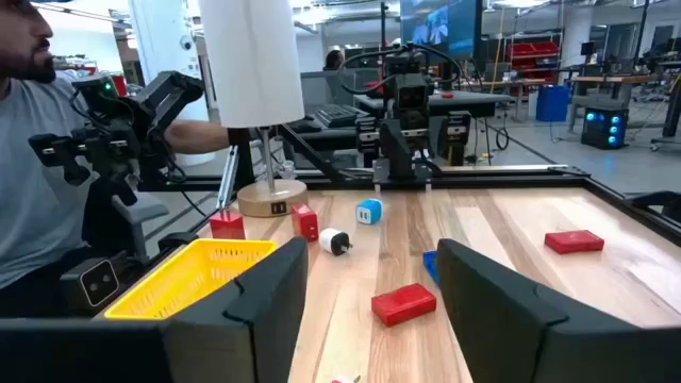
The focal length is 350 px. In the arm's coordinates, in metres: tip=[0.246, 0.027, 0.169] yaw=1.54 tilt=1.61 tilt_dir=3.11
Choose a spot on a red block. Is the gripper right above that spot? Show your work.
Red block: pixel (408, 302)
Spot straight below the gripper: below the picture
Gap right in the picture: about 0.051 m
Gap up in the picture: about 0.214 m
Picture right, in the arm's axes = (cos(yaw), sin(yaw)) = (cos(1.54), sin(1.54)) = (0.031, 1.000)
Picture up, in the arm's axes = (-sin(yaw), cos(yaw)) = (-1.000, 0.031)
Move = gap right * picture right + gap up * picture up = 0.051 * (0.031, 1.000) + 0.214 * (-1.000, 0.031) = (-0.212, 0.058) m
Goal = tip + move = (0.246, 0.027) + (-0.212, 0.058) = (0.034, 0.085) m
Length of the move = sqrt((-0.212)^2 + 0.058^2) = 0.220 m
Lined up (within 0.02 m)? 0.220 >= 0.02, so no
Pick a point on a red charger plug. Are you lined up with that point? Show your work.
Red charger plug: pixel (226, 221)
Spot straight below the gripper: below the picture
Gap right in the picture: about -0.186 m
Gap up in the picture: about 0.371 m
Picture right, in the arm's axes = (cos(yaw), sin(yaw)) = (cos(1.54), sin(1.54)) = (0.031, 1.000)
Picture up, in the arm's axes = (-sin(yaw), cos(yaw)) = (-1.000, 0.031)
Move = gap right * picture right + gap up * picture up = -0.186 * (0.031, 1.000) + 0.371 * (-1.000, 0.031) = (-0.377, -0.174) m
Goal = tip + move = (0.246, 0.027) + (-0.377, -0.174) = (-0.131, -0.147) m
Length of the move = sqrt((-0.377)^2 + (-0.174)^2) = 0.415 m
Lined up (within 0.02 m)? 0.415 >= 0.02, so no
